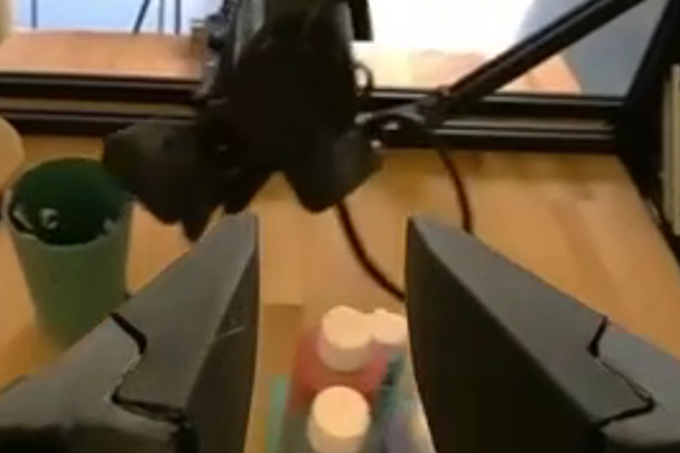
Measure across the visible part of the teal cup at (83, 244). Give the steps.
Real size ≈ 7.1 cm
Endpoints: (22, 263), (129, 231)
Apparent size = √((129 - 22)² + (263 - 231)²) = 112 px
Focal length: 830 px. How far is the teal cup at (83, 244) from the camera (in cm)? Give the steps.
Depth = focal length · real size / apparent size = 830 · 7.1 / 112 = 52.6 cm
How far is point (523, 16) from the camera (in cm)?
268.1
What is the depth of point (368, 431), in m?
0.392
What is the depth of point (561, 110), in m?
0.836
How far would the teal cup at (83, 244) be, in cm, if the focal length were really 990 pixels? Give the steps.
Depth = focal length · real size / apparent size = 990 · 7.1 / 112 = 62.8 cm
